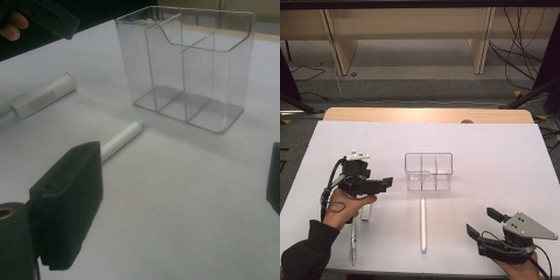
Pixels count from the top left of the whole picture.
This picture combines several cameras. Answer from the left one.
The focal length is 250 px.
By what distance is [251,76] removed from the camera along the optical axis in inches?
13.36

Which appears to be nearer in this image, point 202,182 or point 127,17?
point 202,182

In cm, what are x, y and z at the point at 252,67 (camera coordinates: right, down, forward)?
(16.7, -10.8, 36.1)

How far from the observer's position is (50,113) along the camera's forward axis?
33.7 centimetres

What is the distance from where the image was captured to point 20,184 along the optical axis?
0.801ft

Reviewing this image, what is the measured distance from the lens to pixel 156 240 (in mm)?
178

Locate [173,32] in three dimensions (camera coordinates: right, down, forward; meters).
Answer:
(0.037, -0.118, 0.275)

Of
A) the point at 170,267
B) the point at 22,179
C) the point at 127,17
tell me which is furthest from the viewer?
the point at 127,17

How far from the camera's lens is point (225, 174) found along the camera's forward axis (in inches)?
8.42

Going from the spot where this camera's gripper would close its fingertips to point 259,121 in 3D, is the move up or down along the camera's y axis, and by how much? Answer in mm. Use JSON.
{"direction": "up", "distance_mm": 26}

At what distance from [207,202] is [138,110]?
156mm

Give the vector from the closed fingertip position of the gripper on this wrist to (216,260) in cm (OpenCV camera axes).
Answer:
(3.1, 7.2, 4.9)

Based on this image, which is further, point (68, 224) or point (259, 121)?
point (259, 121)

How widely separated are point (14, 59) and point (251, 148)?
49.0cm

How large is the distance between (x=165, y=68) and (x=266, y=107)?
0.420 feet

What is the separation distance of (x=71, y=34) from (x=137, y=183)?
0.535ft

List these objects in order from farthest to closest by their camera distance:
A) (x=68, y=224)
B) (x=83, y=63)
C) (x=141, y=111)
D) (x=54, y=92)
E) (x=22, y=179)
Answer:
1. (x=83, y=63)
2. (x=54, y=92)
3. (x=141, y=111)
4. (x=22, y=179)
5. (x=68, y=224)

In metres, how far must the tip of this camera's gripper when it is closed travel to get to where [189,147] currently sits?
0.139

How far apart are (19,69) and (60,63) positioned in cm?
7.5

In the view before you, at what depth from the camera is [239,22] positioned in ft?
0.768

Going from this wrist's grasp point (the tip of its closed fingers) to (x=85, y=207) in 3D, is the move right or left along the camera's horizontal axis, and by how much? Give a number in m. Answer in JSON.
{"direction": "left", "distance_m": 0.036}

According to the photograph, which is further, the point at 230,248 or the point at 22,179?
the point at 22,179

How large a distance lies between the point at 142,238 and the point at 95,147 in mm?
111

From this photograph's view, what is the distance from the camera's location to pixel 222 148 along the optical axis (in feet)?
0.784

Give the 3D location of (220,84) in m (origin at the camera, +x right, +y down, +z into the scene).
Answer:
(0.072, -0.049, 0.219)

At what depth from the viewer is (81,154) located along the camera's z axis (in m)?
0.089

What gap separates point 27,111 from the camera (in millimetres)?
334
